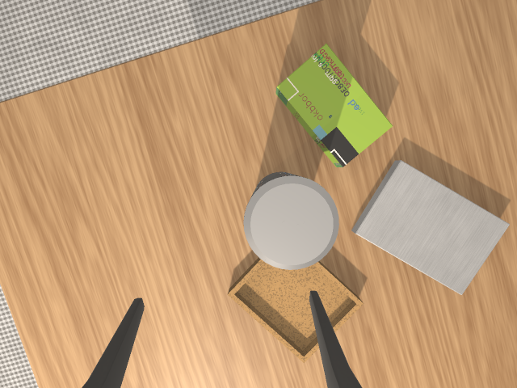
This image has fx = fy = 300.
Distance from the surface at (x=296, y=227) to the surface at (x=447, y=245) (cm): 19.9 cm
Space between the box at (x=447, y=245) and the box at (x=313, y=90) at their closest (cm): 3.1 cm
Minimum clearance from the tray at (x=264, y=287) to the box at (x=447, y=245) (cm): 4.4 cm
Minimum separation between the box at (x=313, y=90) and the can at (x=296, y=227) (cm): 3.5 cm
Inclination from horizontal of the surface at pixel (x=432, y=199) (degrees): 0°
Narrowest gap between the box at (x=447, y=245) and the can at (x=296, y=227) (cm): 5.0 cm
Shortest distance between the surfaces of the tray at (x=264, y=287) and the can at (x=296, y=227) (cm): 0.5 cm
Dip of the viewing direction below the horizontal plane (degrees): 85°
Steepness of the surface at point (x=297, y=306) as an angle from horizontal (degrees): 0°
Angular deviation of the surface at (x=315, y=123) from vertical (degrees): 89°
